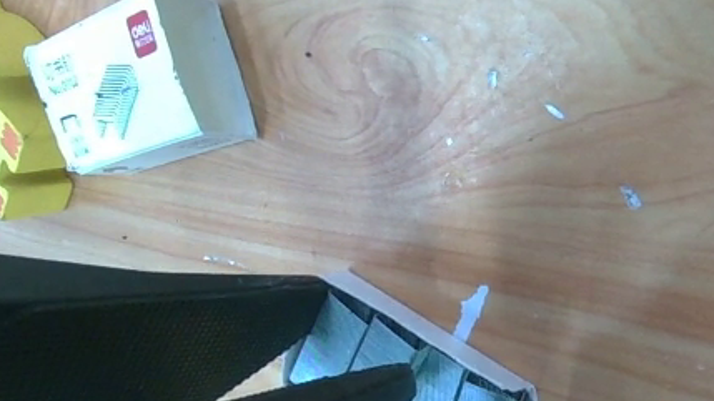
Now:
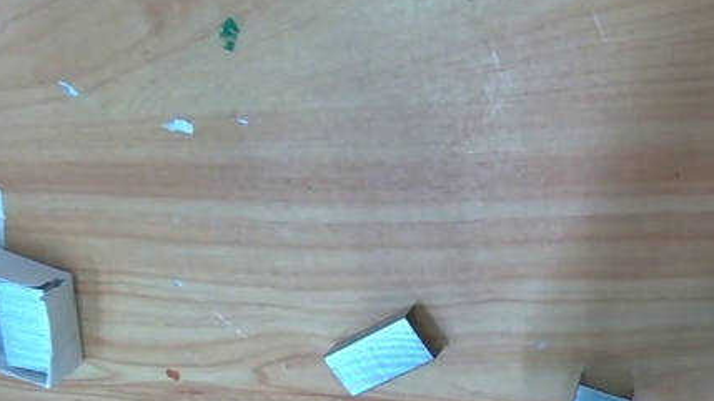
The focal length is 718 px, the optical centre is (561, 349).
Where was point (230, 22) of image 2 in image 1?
out of view
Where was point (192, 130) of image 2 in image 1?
out of view
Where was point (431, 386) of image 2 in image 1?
out of view
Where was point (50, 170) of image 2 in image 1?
[561, 279]
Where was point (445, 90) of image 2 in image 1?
out of view
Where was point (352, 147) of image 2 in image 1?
out of view
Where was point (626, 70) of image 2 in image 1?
out of view
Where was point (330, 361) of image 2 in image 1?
out of view
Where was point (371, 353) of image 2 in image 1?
out of view
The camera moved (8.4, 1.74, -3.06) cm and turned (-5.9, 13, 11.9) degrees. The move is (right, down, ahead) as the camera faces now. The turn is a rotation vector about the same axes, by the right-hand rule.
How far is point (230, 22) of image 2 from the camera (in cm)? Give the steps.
Same point in image 1: out of view, so can't triangulate
Depth ≈ 14.0 cm
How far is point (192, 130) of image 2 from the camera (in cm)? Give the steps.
Same point in image 1: out of view, so can't triangulate
Depth ≈ 15.3 cm
